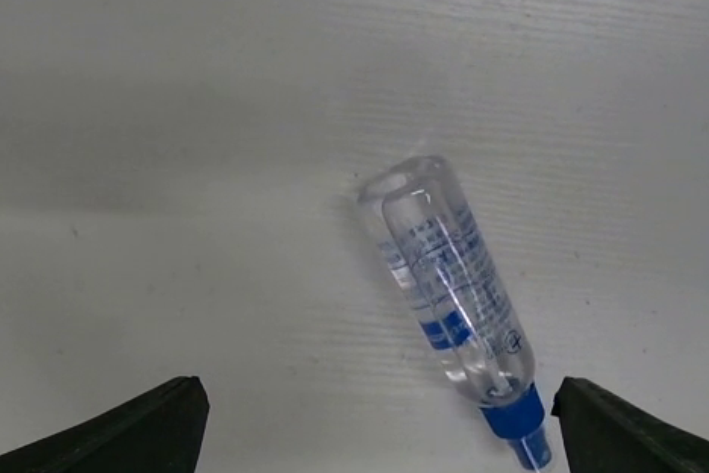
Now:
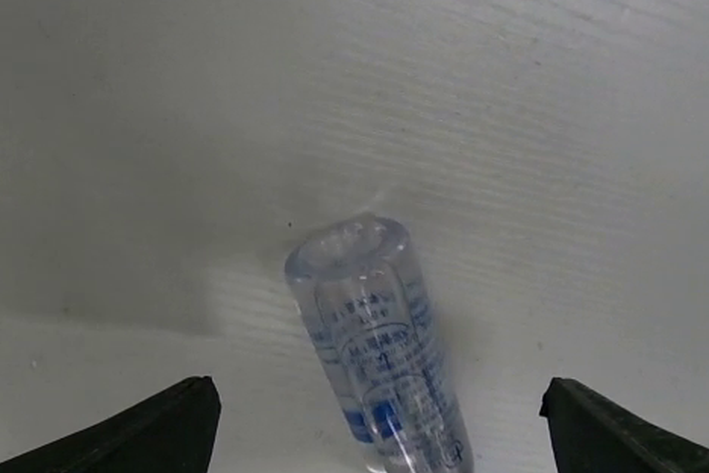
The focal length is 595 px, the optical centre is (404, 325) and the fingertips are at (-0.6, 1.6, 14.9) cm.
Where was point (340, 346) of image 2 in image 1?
[410, 266]
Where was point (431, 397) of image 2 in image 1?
[487, 297]
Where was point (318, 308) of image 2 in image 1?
[388, 232]
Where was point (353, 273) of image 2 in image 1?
[407, 191]
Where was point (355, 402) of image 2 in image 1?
[428, 313]
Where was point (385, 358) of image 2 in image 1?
[446, 274]
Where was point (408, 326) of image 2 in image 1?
[461, 244]
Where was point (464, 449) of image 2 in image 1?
[521, 338]
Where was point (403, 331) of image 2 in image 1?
[457, 249]
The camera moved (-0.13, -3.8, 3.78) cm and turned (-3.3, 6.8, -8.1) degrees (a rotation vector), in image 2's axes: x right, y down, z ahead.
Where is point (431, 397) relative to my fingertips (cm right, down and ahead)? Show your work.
Same point in image 1: (487, 297)
Lens distortion: small
Corrected for the turn = (487, 297) rotated by (3.3, -6.8, 8.1) degrees = (422, 270)
Disparity in y = 270 - 397 = -127 px
Pixels from centre = 270 - 325 = -55 px
Depth = (focal length * move down - pixels from centre * move ahead) / disparity = (595 * (-3.8) - (-55) * 3.78) / (-127) = (-2261 - (-207.9)) / (-127) = -2053.1 / (-127) = 16.2 cm
Right of the camera = (x - centre x) * depth / focal length = (431 - 404) * 16.2 / 595 = 0.7 cm
Down from the camera = (y - centre y) * depth / focal length = (397 - 325) * 16.2 / 595 = 2.0 cm
From the fingertips = (right, down, depth) - fingertips = (0.7, 2.0, 16.2) - (-0.6, 1.6, 14.9) = (1.3, 0.4, 1.3) cm
Would closing now pinch that exact spot? maybe
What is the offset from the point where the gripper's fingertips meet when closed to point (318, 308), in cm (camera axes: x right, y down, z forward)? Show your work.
Same point in image 1: (388, 232)
Lens distortion: small
Corrected for the turn = (388, 232) rotated by (3.3, -6.8, 8.1) degrees = (332, 189)
Disparity in y = 189 - 308 = -119 px
Pixels from centre = 189 - 325 = -136 px
Depth = (focal length * move down - pixels from centre * move ahead) / disparity = (595 * (-3.8) - (-136) * 3.78) / (-119) = (-2261 - (-514.08)) / (-119) = -1746.92 / (-119) = 14.7 cm
Right of the camera = (x - centre x) * depth / focal length = (318 - 404) * 14.7 / 595 = -2.1 cm
Down from the camera = (y - centre y) * depth / focal length = (308 - 325) * 14.7 / 595 = -0.4 cm
From the fingertips = (right, down, depth) - fingertips = (-2.1, -0.4, 14.7) - (-0.6, 1.6, 14.9) = (-1.5, -2.0, -0.2) cm
Would closing now pinch that exact spot? maybe
